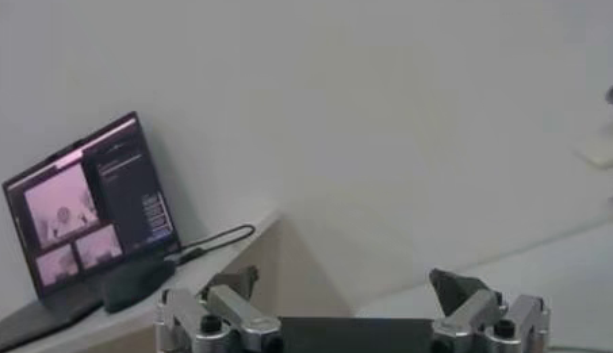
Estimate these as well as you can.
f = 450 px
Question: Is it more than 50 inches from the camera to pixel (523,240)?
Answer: No.

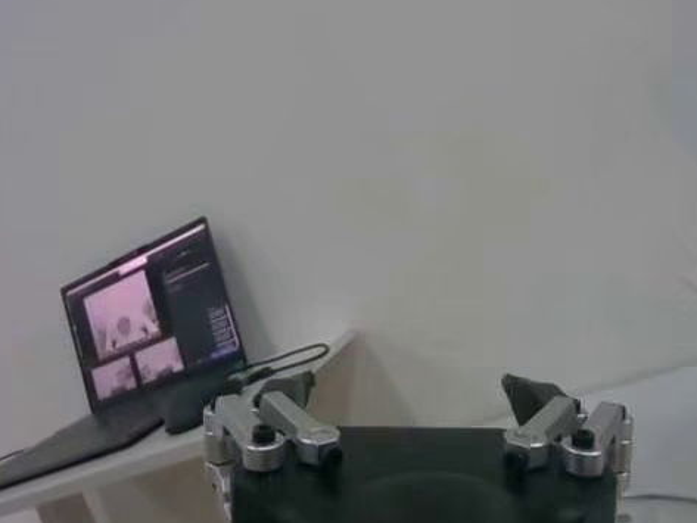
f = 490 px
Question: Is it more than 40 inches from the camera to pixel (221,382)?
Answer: No.

